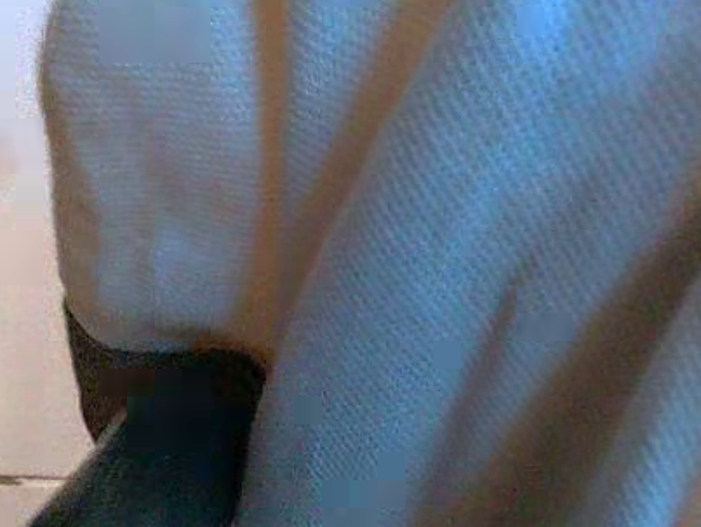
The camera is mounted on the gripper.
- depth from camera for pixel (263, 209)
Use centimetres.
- 7 centimetres
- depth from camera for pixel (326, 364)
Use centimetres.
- 6 centimetres
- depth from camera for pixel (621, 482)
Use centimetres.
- 6 centimetres
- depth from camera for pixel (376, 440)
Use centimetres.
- 6 centimetres
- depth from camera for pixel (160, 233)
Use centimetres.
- 7 centimetres
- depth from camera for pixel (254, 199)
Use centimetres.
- 7 centimetres
